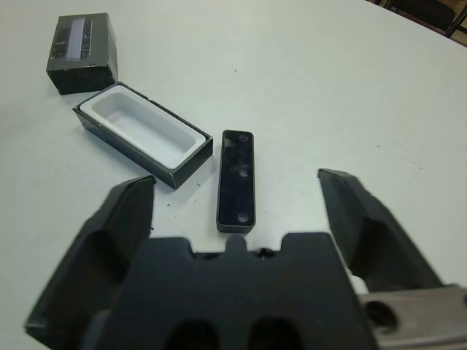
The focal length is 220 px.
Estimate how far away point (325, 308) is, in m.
0.045
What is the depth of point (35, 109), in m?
0.196
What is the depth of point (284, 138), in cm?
21.7
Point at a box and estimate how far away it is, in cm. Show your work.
Location: (149, 134)
Edges: (95, 95), (199, 167)
Size in pixels = √((199 - 95)² + (167 - 95)²) = 126 px
True size ≈ 10.9 cm
Distance from the camera = focal length · true size / size in pixels = 220 · 10.9 / 126 = 19.0 cm
